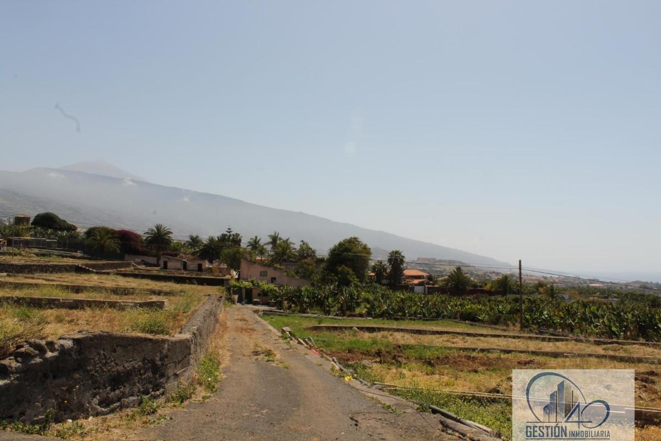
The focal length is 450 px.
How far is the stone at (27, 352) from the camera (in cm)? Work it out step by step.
Edges: (12, 354), (39, 352)
Real size ≈ 34.5 cm
Size in pixels = √((39 - 12)² + (354 - 352)²) = 27 px
Distance from the camera = focal length × real size / size in pixels = 450 × 34.5 / 27 = 575.0 cm
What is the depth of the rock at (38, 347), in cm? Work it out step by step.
Edges: (28, 340), (47, 351)
Real size ≈ 30.7 cm
Size in pixels = √((47 - 28)² + (351 - 340)²) = 22 px
Distance from the camera = focal length × real size / size in pixels = 450 × 30.7 / 22 = 628.0 cm
